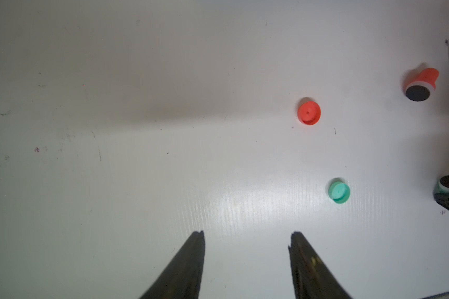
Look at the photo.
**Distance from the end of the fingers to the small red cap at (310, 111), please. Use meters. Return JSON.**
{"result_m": 0.161}

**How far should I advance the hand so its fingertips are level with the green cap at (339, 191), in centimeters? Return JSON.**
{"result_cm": 11.6}

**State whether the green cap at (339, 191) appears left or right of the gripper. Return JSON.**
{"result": "right"}

